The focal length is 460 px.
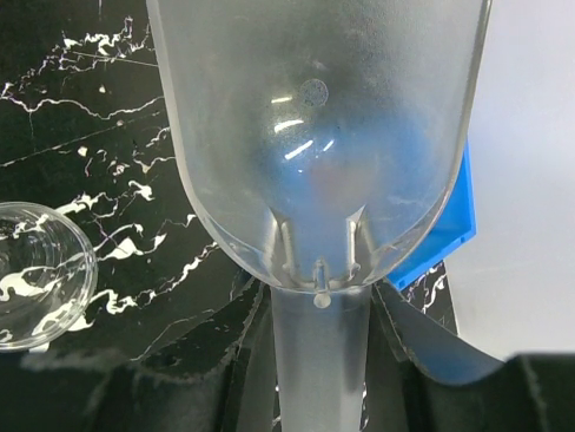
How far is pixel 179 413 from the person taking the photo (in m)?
0.050

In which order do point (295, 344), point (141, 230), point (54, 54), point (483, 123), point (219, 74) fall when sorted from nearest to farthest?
point (219, 74), point (295, 344), point (54, 54), point (141, 230), point (483, 123)

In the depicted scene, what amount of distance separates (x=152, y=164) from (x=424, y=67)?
32.5cm

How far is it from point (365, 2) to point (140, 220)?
1.076ft

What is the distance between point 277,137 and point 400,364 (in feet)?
0.158

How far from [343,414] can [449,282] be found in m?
0.674

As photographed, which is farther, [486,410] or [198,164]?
[198,164]

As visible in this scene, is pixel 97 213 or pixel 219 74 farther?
pixel 97 213

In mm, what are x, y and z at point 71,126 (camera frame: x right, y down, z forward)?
(-154, -64, 340)

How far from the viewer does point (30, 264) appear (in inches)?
12.88

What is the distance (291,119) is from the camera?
0.298 feet

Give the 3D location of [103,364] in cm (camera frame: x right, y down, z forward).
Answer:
(-1.5, 1.2, 3.8)

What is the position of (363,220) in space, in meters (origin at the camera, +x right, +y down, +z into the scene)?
(0.017, 0.001, 0.101)

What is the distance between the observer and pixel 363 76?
8.8cm

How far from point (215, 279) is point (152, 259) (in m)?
0.066

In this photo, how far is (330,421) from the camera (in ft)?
0.406

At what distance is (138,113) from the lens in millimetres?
373

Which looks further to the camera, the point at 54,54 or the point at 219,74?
the point at 54,54

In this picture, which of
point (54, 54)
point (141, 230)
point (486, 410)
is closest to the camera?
point (486, 410)

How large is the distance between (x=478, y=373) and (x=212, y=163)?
7.1 cm

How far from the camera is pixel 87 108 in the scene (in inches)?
13.66

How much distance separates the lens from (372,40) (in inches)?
3.33

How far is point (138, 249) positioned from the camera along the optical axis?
380 millimetres
